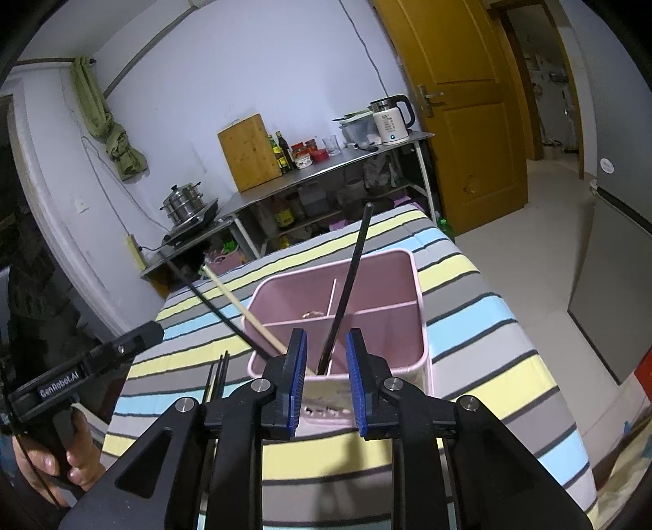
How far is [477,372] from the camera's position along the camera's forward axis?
0.21m

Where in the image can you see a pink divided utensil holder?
(412, 294)

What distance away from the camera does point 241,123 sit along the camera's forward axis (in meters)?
1.29

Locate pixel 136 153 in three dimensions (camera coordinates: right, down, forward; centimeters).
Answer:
(-132.4, -84.7, 124.2)

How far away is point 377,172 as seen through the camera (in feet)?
4.56

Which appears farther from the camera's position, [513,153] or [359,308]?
[513,153]

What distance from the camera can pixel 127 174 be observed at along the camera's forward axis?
4.088 ft

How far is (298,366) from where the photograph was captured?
9.4 centimetres

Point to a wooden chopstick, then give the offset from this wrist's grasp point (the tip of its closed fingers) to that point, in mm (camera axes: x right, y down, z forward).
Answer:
(245, 312), offset (-71, -2, 82)

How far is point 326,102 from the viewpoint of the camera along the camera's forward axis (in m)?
1.30

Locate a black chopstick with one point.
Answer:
(351,285)

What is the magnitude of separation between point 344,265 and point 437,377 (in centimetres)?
15.7

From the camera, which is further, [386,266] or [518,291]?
[518,291]

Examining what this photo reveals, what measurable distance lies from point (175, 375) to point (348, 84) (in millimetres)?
1683

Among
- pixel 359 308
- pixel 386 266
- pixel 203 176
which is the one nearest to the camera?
pixel 386 266

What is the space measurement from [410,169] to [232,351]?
1.43 m

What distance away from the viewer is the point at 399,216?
0.53 metres

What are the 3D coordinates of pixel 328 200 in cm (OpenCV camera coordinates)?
(2.4, -45.8, 154.3)

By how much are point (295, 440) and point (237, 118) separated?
1.66 meters

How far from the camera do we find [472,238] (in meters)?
1.43
